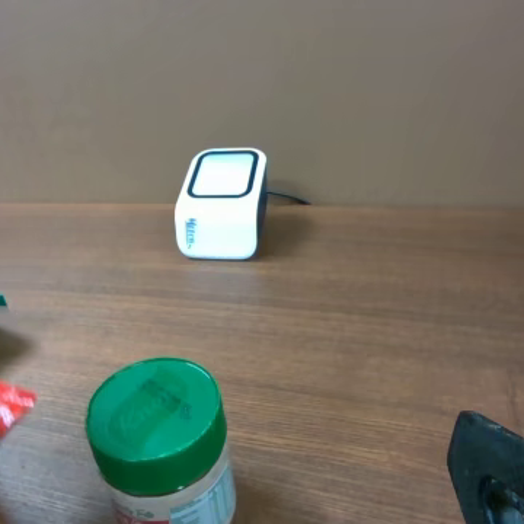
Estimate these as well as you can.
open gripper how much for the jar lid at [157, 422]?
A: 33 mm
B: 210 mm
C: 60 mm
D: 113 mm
C

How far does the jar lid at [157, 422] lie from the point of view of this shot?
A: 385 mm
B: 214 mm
B

